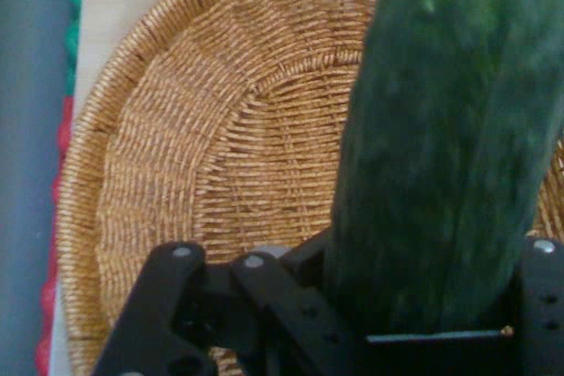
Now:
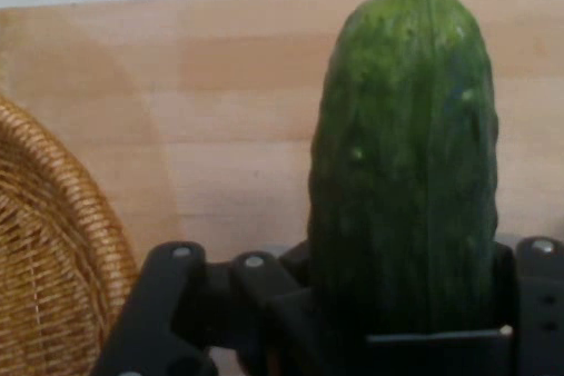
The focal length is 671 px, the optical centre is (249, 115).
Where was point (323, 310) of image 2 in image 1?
on the gripper
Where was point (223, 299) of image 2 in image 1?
moved
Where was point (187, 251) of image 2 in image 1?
on the gripper
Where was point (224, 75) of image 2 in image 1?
out of view
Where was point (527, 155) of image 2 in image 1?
out of view
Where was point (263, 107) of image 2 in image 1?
out of view
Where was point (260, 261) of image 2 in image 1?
on the gripper
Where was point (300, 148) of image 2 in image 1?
out of view
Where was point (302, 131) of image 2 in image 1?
out of view
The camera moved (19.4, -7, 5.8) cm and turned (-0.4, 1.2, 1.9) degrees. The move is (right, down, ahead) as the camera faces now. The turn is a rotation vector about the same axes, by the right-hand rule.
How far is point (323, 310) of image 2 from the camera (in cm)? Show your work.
In image 1: it moves with the camera, so can't triangulate
Estimated depth ≈ 11.6 cm
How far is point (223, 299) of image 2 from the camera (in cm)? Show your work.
In image 1: it moved, so can't triangulate
Estimated depth ≈ 13.7 cm
